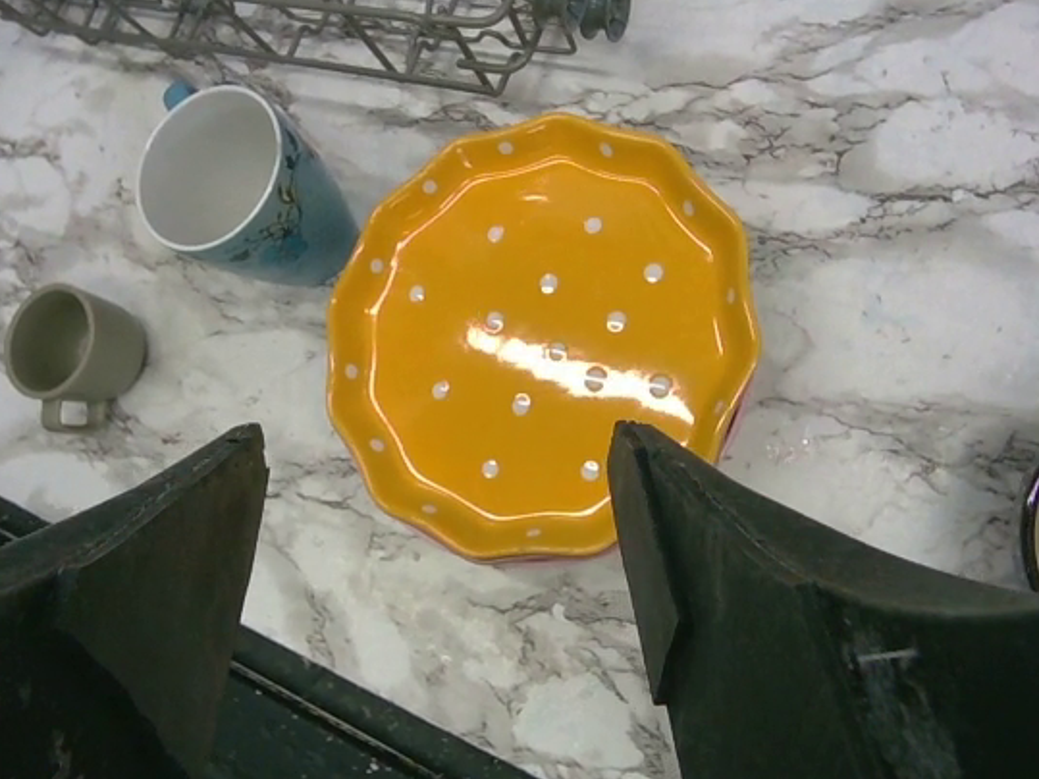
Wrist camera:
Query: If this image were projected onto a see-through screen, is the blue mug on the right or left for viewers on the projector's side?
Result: left
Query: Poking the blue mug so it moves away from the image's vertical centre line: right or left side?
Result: right
